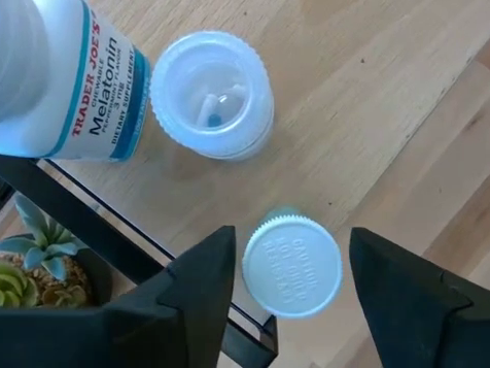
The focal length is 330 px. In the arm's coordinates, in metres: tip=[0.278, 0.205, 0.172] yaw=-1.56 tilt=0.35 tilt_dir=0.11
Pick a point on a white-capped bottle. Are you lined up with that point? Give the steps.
White-capped bottle: pixel (291, 266)
Spot straight below the gripper: (299, 243)
Gap right in the picture: about -0.003 m
Gap up in the picture: about -0.002 m
Picture right, in the arm's axes = (cos(yaw), sin(yaw)) = (cos(-1.56), sin(-1.56)) = (0.011, -1.000)
Picture up, in the arm's axes = (-sin(yaw), cos(yaw)) = (1.000, 0.011)
Move = gap right * picture right + gap up * picture up = -0.003 * (0.011, -1.000) + (-0.002) * (1.000, 0.011) = (-0.002, 0.003) m
Target = tip + move = (0.278, 0.205) + (-0.002, 0.003) = (0.276, 0.208) m
Length of the move = sqrt((-0.002)^2 + 0.003^2) = 0.004 m
Lined up (within 0.02 m)? 0.004 < 0.02, so yes
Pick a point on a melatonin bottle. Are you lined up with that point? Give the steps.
Melatonin bottle: pixel (30, 68)
Spot straight below the gripper: (299, 243)
Gap right in the picture: about -0.064 m
Gap up in the picture: about 0.047 m
Picture right, in the arm's axes = (cos(yaw), sin(yaw)) = (cos(-1.56), sin(-1.56)) = (0.011, -1.000)
Picture up, in the arm's axes = (-sin(yaw), cos(yaw)) = (1.000, 0.011)
Move = gap right * picture right + gap up * picture up = -0.064 * (0.011, -1.000) + 0.047 * (1.000, 0.011) = (0.046, 0.065) m
Target = tip + move = (0.278, 0.205) + (0.046, 0.065) = (0.324, 0.270) m
Length of the move = sqrt(0.046^2 + 0.065^2) = 0.080 m
Lined up (within 0.02 m)? 0.080 >= 0.02, so no
